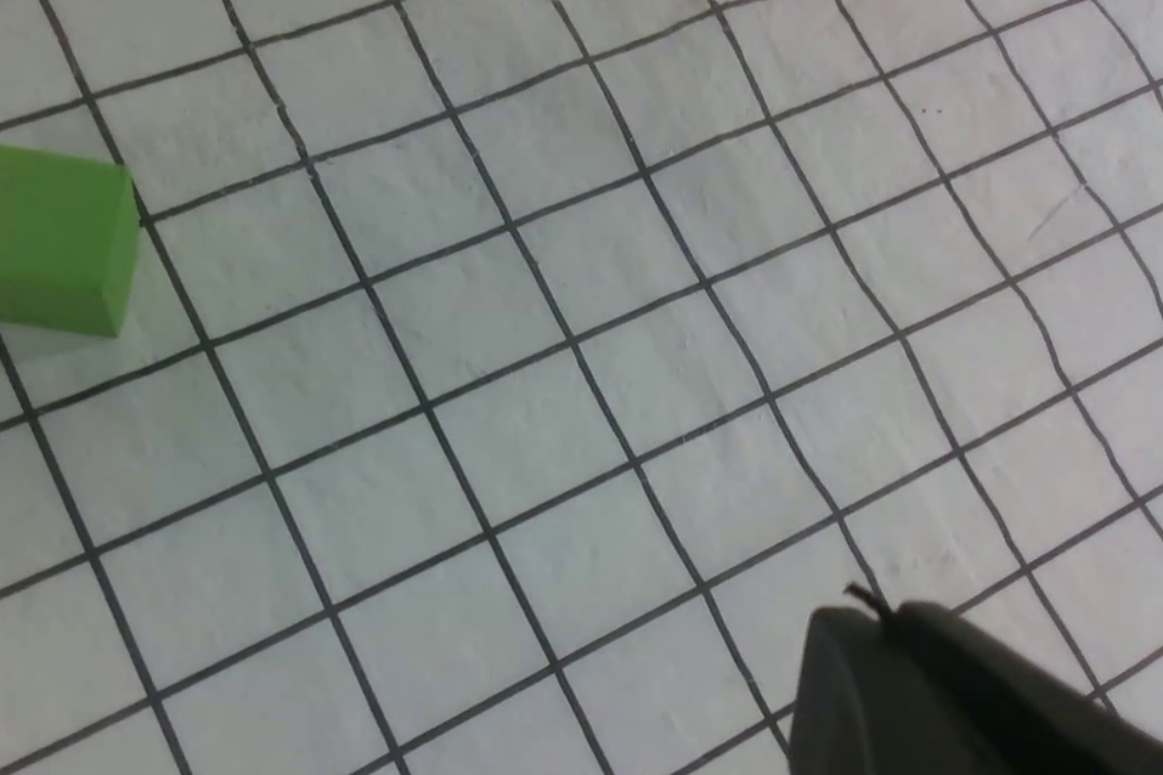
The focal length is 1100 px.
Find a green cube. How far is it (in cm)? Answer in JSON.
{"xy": [46, 239], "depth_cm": 26.3}
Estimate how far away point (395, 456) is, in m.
0.300
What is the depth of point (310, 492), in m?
0.293
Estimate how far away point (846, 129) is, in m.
0.356
